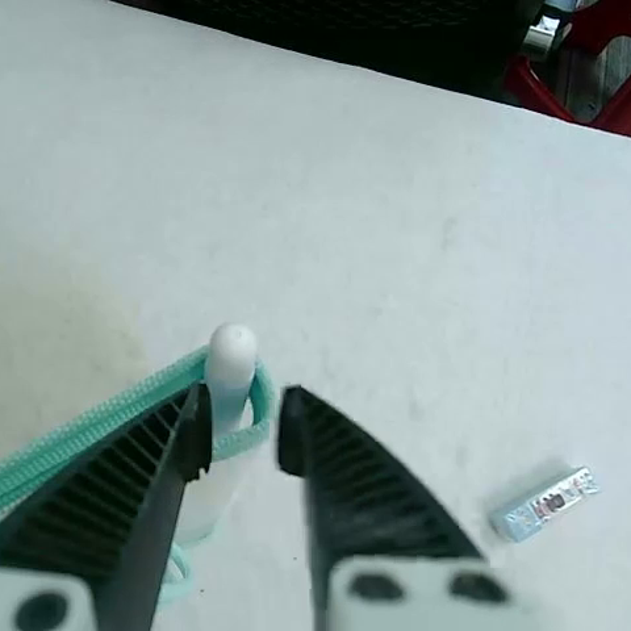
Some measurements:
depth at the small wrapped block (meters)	0.34
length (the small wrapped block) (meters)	0.07
